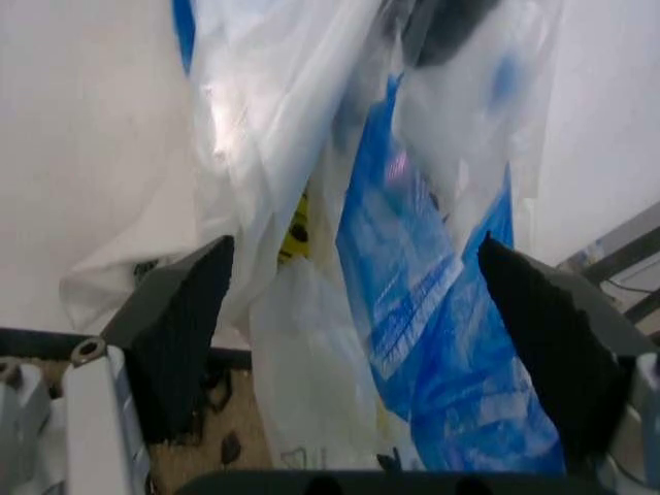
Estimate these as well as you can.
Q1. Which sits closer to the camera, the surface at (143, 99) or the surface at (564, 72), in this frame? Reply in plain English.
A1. Going with the surface at (143, 99).

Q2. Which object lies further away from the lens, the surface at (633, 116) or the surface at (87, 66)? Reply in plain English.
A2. My answer is the surface at (633, 116).

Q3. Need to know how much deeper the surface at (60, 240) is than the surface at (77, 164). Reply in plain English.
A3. 2.1 inches behind.

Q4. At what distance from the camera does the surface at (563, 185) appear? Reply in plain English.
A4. Around 15.8 inches.

